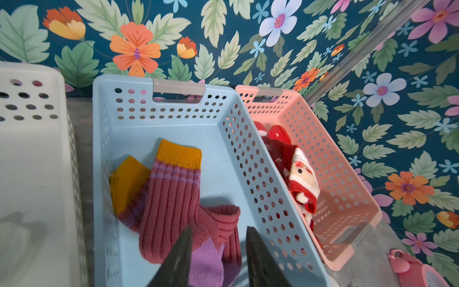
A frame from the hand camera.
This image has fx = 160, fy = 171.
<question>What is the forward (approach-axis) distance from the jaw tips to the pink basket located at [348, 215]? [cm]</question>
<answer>16.9 cm</answer>
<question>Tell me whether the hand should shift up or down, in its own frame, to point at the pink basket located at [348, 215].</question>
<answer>down</answer>
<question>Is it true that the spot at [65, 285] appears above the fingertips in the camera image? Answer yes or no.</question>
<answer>no</answer>
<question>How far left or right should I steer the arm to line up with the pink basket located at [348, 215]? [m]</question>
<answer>0.260 m right</answer>
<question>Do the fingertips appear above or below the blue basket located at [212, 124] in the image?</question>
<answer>below</answer>
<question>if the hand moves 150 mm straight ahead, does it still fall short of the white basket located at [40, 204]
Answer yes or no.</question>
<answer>no</answer>
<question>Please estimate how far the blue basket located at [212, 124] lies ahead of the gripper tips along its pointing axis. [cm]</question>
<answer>25.0 cm</answer>
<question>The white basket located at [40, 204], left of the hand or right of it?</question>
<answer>left</answer>
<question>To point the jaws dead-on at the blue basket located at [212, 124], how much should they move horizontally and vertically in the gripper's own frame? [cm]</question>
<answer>1.9 cm left, 2.9 cm down</answer>
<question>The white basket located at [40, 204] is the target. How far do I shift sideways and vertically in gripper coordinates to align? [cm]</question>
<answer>19.2 cm left, 4.2 cm down</answer>
